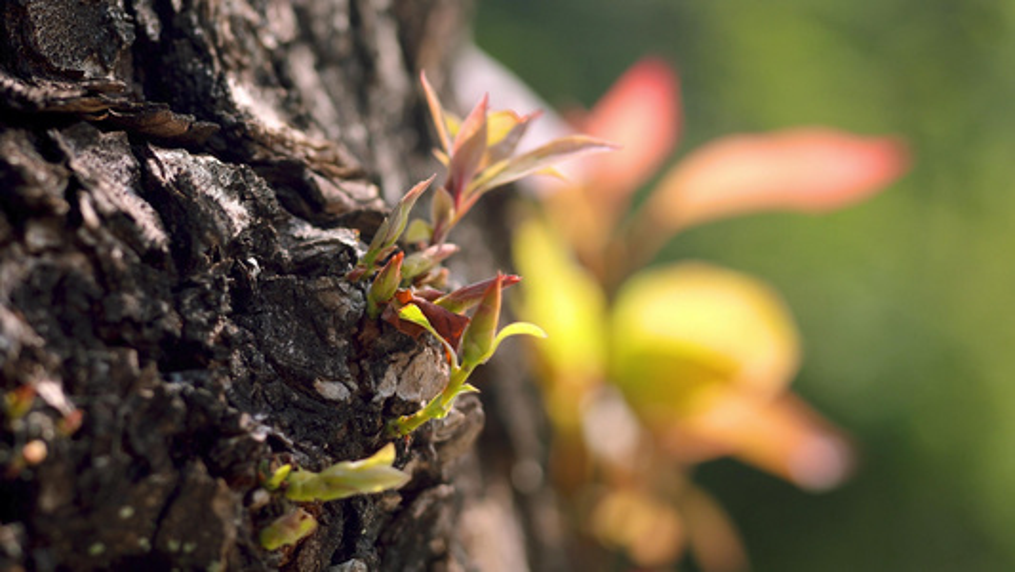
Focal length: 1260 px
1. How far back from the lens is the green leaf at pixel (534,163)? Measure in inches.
The camera is 6.4 inches from the green leaf at pixel (534,163).
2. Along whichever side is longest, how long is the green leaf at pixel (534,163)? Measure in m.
0.020 metres.
